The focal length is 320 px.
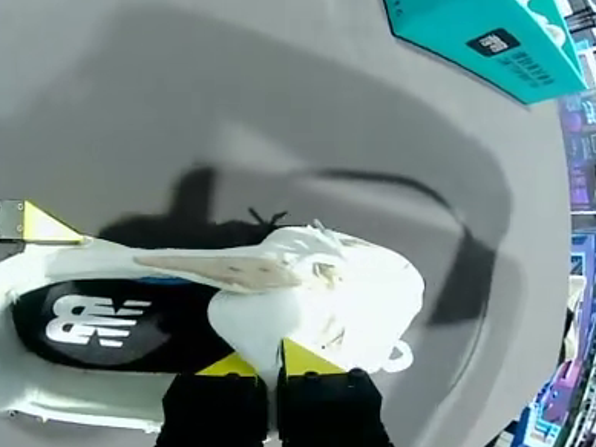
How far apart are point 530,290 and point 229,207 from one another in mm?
511

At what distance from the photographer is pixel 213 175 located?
215 millimetres

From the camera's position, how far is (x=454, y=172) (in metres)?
0.333

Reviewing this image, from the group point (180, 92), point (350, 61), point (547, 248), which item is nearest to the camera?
point (180, 92)

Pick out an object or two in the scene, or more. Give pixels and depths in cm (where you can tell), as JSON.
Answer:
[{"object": "white tongue", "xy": [311, 308]}, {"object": "black insole", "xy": [97, 323], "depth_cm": 14.2}]

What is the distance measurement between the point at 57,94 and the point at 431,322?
1.275 feet

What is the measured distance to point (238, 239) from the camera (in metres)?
0.222

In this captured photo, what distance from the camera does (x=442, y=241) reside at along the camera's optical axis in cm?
31.9

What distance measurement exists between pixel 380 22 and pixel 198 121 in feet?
0.759

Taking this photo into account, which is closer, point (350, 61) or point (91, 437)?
point (91, 437)

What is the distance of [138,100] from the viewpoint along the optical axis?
19.1 cm

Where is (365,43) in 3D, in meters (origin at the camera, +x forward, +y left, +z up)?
(0.281, -0.069, 0.176)

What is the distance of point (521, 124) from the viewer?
0.441 m

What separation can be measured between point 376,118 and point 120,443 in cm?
34.6

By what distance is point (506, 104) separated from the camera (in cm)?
41.5

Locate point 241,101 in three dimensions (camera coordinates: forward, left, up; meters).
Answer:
(0.224, 0.040, 0.089)

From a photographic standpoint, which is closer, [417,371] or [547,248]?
[417,371]

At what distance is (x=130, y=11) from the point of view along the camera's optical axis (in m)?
0.184
